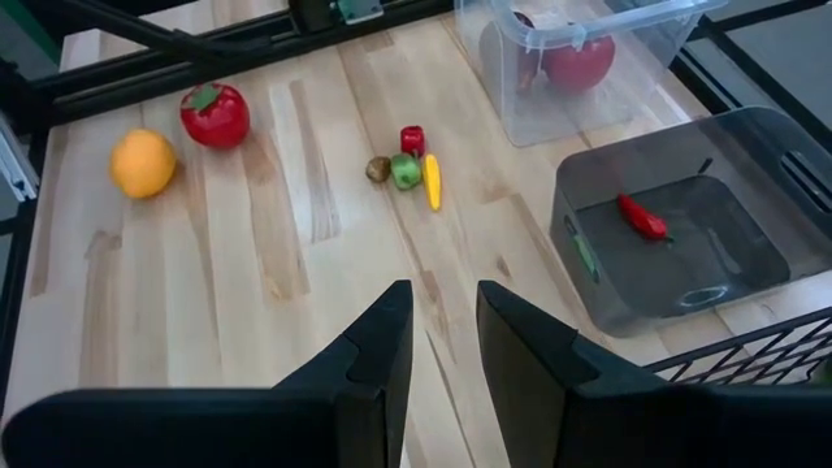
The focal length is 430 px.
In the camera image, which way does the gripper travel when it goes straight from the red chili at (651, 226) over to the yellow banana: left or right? left
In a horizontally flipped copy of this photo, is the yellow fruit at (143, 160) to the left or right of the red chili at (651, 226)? right
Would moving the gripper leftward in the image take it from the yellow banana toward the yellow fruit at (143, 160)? yes
